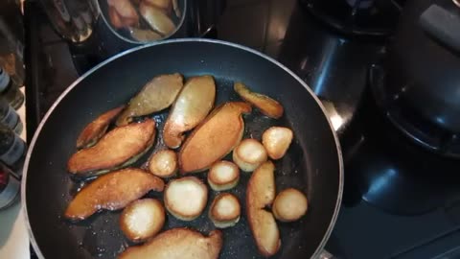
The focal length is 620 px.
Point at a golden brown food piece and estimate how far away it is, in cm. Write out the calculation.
Location: (112, 192)
Endpoints: (65, 210), (156, 176)
Size in pixels = √((156 − 65)² + (210 − 176)²) = 97 px
Physical size ≈ 8.0 cm
Depth = focal length × physical size / size in pixels = 620 × 8.0 / 97 = 51.1 cm
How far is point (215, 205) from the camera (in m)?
0.507
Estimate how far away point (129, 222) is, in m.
0.503
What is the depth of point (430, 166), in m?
0.526
